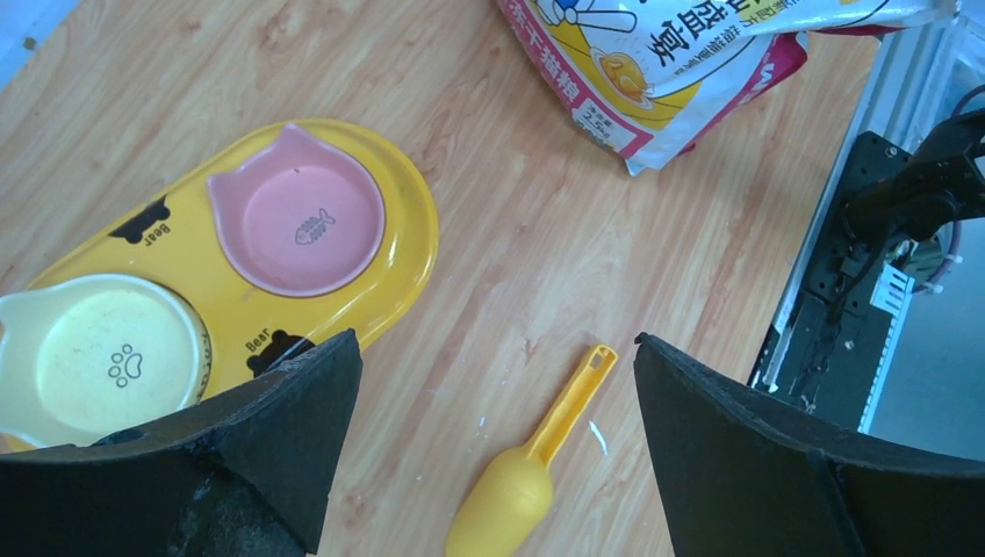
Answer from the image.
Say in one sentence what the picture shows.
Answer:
A gripper's two dark jaws are above a wooden surface holding a pet feeding tray with two bowls, a scoop and a printed bag.
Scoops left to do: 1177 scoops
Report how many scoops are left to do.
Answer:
1177 scoops
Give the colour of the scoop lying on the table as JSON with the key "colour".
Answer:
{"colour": "yellow"}
From this photo, how wide is the pink bowl at (x=296, y=222) (millimetres)? A rough figure will do.
Answer:
128
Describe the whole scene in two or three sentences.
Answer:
A wood-grain tabletop holds a yellow tray with a pink bowl and a pale bowl on the left, a yellow scoop near the bottom, and a colourful printed bag at the top. Two dark gripper jaws reach in from the lower corners. Beyond the table's edge on the right is some black mechanical equipment with cables.
Camera distance of the pink bowl at (x=296, y=222) (millimetres)? A rough figure will do.
Answer:
422
